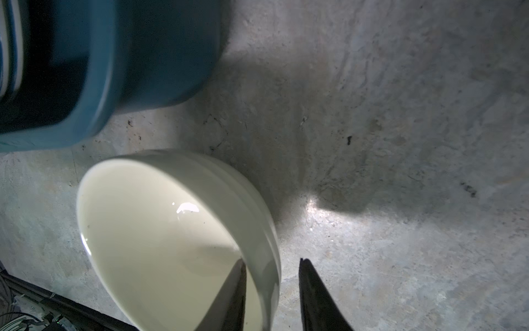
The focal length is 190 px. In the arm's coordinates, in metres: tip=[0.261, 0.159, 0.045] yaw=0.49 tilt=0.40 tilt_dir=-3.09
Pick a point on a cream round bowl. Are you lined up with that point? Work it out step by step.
Cream round bowl: pixel (173, 215)
Where the gripper would land: (290, 222)
Gap right in the picture ≈ -0.084 m
Gap up in the picture ≈ 0.000 m
Picture right, in the arm's axes = (cos(yaw), sin(yaw)) = (cos(0.49), sin(0.49)) = (0.882, 0.471)
Picture up, in the arm's axes = (-sin(yaw), cos(yaw)) = (-0.471, 0.882)
Move = gap right * picture right + gap up * picture up = -0.084 * (0.882, 0.471) + 0.000 * (-0.471, 0.882) = (-0.074, -0.040) m
Target = tip + move = (0.261, 0.159) + (-0.074, -0.040) = (0.187, 0.119) m
Length of the move = sqrt((-0.074)^2 + (-0.040)^2) = 0.084 m
Lined up (within 0.02 m)? 0.084 >= 0.02, so no
